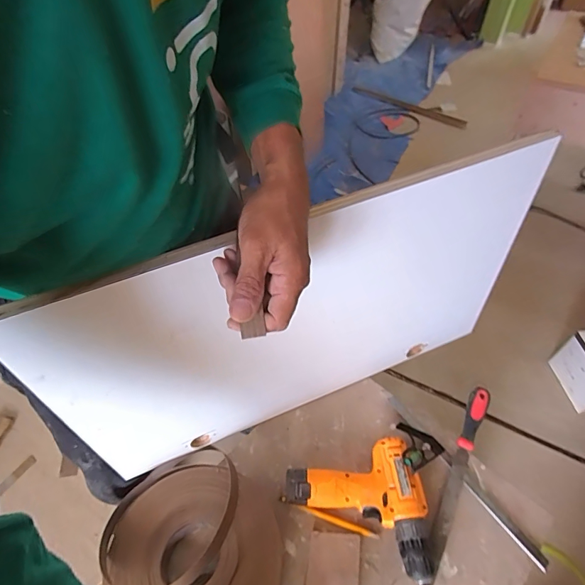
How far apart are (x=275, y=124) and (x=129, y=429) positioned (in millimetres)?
446

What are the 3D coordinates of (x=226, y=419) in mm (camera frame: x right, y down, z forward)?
(-111, 209, 652)

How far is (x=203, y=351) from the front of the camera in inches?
20.02

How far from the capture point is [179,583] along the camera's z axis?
522mm

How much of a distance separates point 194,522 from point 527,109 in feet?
4.81

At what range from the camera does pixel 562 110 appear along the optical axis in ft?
4.04

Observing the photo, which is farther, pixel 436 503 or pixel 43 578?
pixel 436 503

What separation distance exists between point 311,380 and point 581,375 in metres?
0.93

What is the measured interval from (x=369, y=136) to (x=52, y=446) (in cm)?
201.5

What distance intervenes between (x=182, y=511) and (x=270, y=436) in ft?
0.59

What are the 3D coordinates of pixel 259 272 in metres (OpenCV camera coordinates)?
(-0.030, -0.016, 0.348)

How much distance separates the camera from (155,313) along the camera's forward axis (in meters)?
0.43

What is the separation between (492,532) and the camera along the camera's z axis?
1.912 feet

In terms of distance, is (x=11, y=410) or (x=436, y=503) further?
(x=11, y=410)

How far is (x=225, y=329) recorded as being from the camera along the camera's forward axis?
0.49 m

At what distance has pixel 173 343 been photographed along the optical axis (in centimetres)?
47.3

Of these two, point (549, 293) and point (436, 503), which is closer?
point (436, 503)

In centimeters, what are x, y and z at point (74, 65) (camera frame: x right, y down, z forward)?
(-11.5, -11.8, 20.9)

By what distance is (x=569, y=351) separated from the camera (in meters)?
1.23

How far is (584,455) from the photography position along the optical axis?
3.686ft

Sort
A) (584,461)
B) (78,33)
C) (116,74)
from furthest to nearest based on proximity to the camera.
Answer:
1. (584,461)
2. (116,74)
3. (78,33)

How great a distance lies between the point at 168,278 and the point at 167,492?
38.3 centimetres

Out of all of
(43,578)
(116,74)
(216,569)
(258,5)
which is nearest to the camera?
(116,74)
